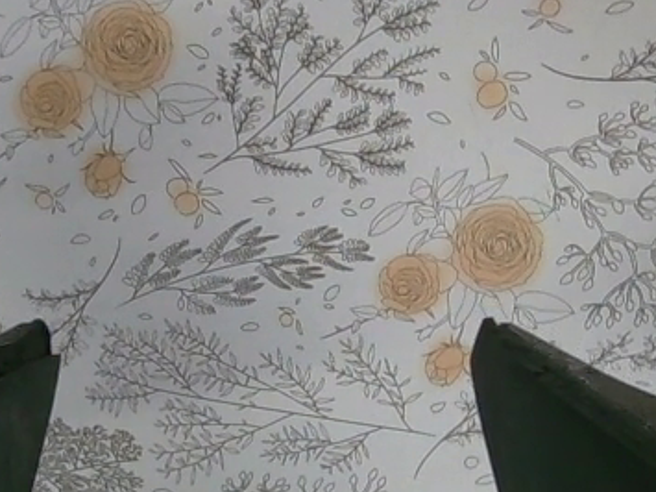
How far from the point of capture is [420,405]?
32.9 cm

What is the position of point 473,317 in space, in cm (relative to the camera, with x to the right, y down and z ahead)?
(6.4, 3.1, 32.5)

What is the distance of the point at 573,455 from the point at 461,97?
0.233 m

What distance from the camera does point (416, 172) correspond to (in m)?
0.317

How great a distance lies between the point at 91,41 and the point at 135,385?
6.02 inches

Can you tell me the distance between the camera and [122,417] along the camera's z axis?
0.325 metres

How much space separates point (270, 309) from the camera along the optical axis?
322mm

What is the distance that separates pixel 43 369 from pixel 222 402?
0.634 ft

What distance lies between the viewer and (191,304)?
1.051 ft

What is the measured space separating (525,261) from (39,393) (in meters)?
0.235

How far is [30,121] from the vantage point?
0.308 meters

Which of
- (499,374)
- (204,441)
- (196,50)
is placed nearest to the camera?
(499,374)

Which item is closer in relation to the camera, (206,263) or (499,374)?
(499,374)

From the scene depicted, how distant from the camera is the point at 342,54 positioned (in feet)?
1.016

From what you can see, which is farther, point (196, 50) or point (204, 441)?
point (204, 441)

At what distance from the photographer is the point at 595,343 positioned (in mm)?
328

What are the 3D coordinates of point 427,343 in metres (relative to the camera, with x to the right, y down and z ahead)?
(0.044, 0.043, 0.326)

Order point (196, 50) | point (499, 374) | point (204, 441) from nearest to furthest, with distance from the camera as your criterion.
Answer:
point (499, 374) < point (196, 50) < point (204, 441)

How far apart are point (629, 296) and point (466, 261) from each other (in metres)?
0.073

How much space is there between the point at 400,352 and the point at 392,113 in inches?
4.11

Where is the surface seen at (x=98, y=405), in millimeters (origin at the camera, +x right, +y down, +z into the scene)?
(-105, 73, 324)

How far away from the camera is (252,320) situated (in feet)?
1.057
